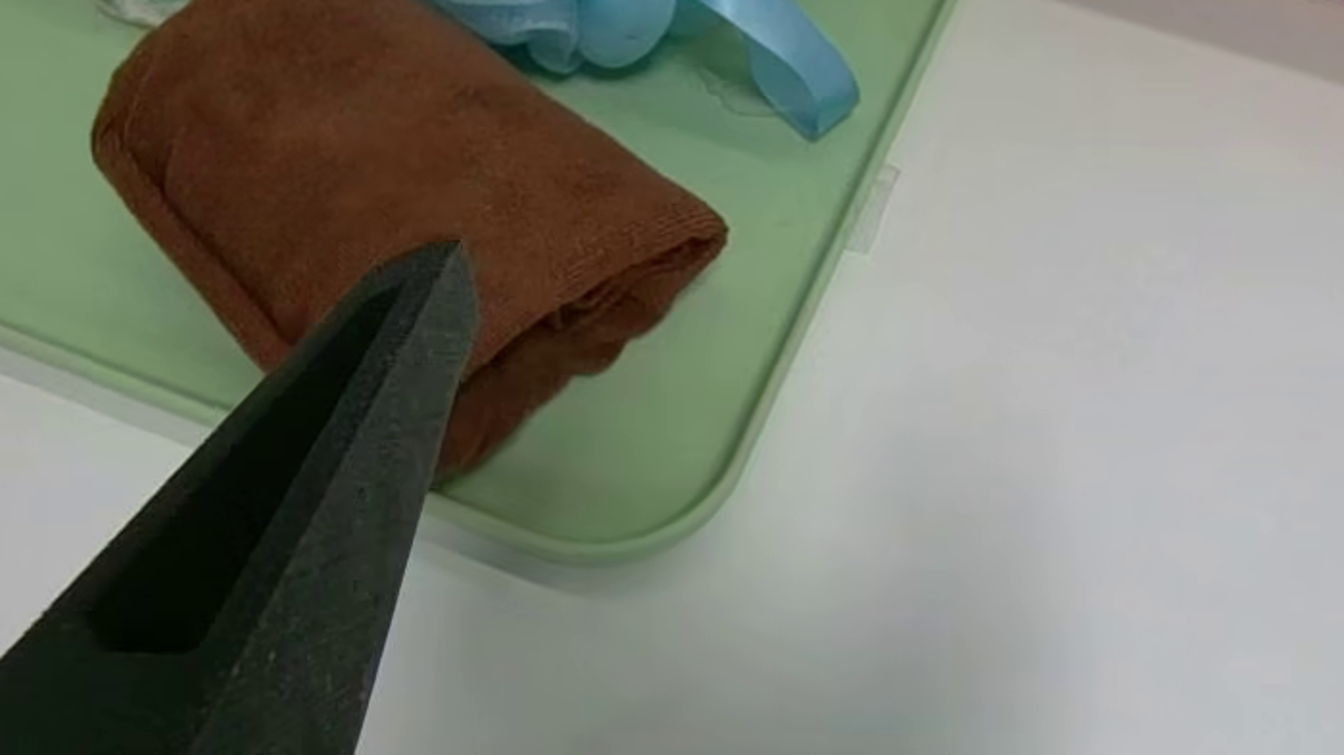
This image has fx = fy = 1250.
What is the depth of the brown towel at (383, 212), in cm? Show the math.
Actual size ≈ 12.3 cm
Edge pixels: (144, 39), (600, 370)
Size in pixels = √((600 − 144)² + (370 − 39)²) = 563 px
Distance = focal length × actual size / size in pixels = 1250 × 12.3 / 563 = 27.3 cm
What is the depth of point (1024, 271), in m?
0.326
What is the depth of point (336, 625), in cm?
8.6
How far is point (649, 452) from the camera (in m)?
0.289
